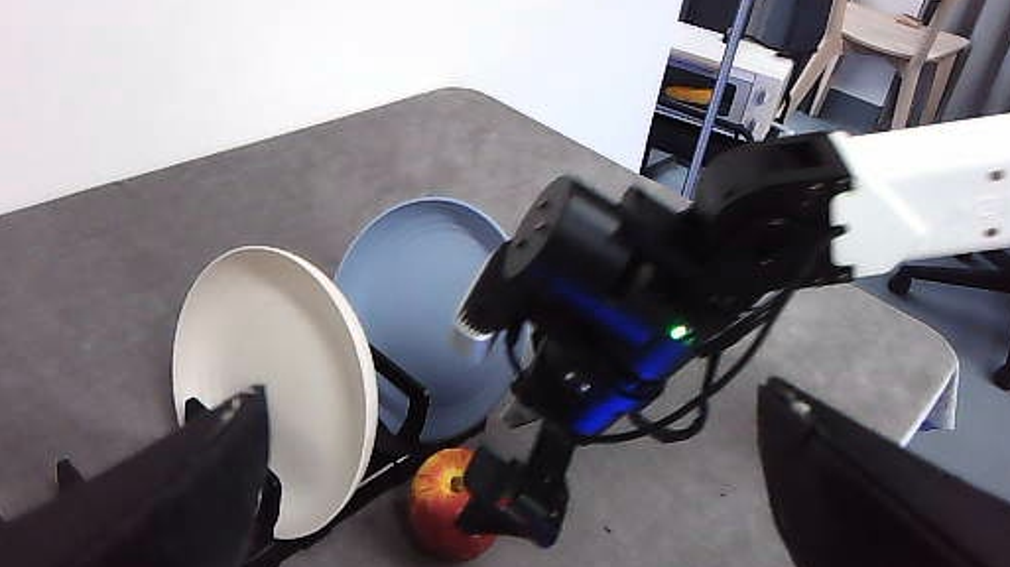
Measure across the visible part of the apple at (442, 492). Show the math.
Real size ≈ 7.4 cm
Edges: (433, 456), (460, 560)
Size in pixels = √((460 − 433)² + (560 − 456)²) = 107 px
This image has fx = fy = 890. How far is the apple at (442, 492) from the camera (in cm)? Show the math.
Distance from the camera = focal length × real size ÷ size in pixels = 890 × 7.4 ÷ 107 = 61.6 cm
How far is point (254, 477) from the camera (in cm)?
12.2
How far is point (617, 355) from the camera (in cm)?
45.4
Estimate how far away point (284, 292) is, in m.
0.618
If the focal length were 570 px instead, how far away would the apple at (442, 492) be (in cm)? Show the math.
Distance from the camera = focal length × real size ÷ size in pixels = 570 × 7.4 ÷ 107 = 39.4 cm
